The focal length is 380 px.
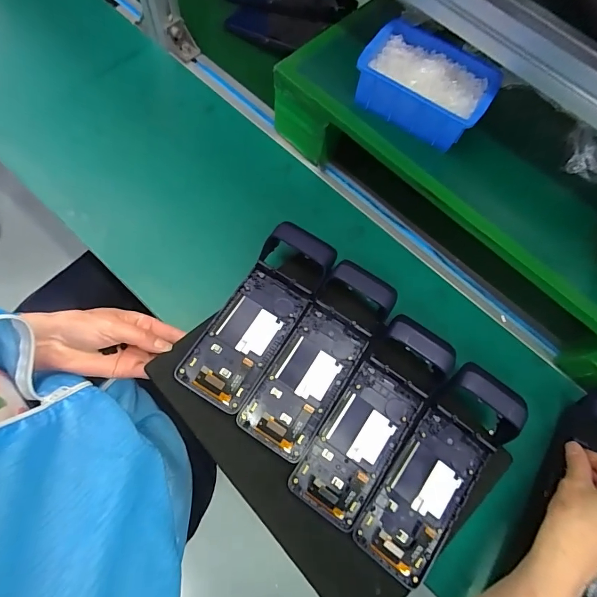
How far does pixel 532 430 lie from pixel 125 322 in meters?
0.48

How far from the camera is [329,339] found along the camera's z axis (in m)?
0.45

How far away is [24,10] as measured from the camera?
24.48 inches

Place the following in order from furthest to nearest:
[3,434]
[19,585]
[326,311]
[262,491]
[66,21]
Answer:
[66,21] → [326,311] → [262,491] → [3,434] → [19,585]

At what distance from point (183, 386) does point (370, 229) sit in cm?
31.5

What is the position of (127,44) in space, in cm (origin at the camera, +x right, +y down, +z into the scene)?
(-27.1, -40.5, 59.9)

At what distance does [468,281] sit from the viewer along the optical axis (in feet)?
1.66

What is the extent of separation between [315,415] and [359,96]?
37.2 cm

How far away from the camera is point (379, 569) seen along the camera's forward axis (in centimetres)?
37.3

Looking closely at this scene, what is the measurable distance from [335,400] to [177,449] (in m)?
0.25

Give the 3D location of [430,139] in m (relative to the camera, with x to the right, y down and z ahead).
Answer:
(0.152, -0.183, 0.433)

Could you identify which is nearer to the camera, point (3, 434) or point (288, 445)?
point (3, 434)

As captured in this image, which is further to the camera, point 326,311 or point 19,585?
point 326,311

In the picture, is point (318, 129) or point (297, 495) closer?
point (297, 495)

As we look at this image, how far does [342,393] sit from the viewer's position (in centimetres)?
42.5

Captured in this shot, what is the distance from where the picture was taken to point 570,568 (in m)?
0.31

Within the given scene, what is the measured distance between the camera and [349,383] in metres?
0.43

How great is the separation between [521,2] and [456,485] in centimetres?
48.2

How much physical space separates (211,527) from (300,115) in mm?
869

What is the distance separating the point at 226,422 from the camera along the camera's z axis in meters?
0.40

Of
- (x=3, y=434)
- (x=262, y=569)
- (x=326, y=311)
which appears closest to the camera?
(x=3, y=434)

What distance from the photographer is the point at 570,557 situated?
314mm

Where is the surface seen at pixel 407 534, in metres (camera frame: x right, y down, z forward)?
(0.110, 0.240, 0.383)
